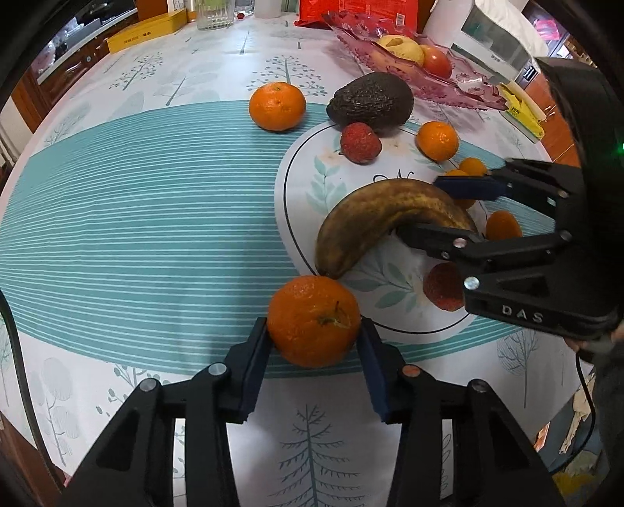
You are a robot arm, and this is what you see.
Work out how far the mandarin at (313, 320) is from the spot at pixel (318, 297). In millimetres, please. It comes to 10 mm.
Determine whether the spot at pixel (235, 455) is positioned farther from the camera than the spot at pixel (451, 201). no
How much extra distance from the camera does the spot at pixel (422, 318) have compared with the mandarin at (313, 320), in millimetres? The spot at pixel (422, 318) is farther by 48 mm.
How far is the spot at pixel (463, 264) from where the picture was taken, in millimetres? Roughly 103 mm from the viewpoint.
How far is the spot at pixel (310, 87) beyond the spot at pixel (230, 289) as seen from the camera, in millimetres? Estimated 74 mm.
please estimate depth for the spot at pixel (318, 297)
In millimetres, please. The depth is 100 mm.
Judging from the image, how far is the spot at pixel (235, 455) from the spot at pixel (422, 318), in millimetres? It's about 145 mm.
